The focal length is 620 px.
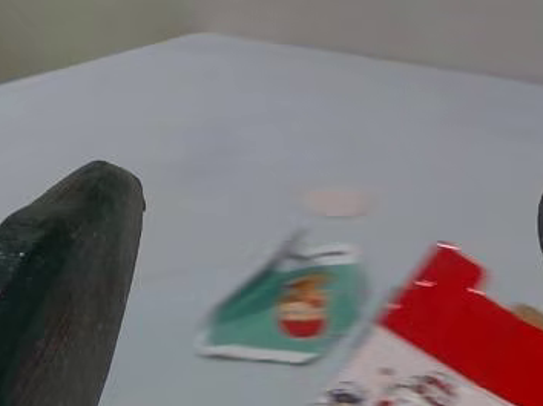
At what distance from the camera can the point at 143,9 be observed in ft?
3.061

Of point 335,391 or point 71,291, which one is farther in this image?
point 335,391

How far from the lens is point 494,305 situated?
0.932ft

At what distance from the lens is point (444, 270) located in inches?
11.65

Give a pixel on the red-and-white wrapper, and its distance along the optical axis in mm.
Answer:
[444, 405], 249 mm

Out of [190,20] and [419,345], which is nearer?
[419,345]

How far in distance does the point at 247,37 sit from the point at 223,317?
64.7 cm

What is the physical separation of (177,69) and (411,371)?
577mm

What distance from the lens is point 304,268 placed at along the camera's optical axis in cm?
32.8

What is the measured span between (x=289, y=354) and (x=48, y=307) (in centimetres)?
22.1

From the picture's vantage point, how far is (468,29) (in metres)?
0.814

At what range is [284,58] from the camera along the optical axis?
31.87 inches

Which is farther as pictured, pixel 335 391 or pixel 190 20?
pixel 190 20

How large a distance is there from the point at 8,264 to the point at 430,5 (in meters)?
0.828

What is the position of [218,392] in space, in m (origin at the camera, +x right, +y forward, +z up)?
(-0.021, 0.259, -0.076)

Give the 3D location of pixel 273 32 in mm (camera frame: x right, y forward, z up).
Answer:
(3, 863, 240)

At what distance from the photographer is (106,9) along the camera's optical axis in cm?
96.5

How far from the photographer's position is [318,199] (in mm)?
413
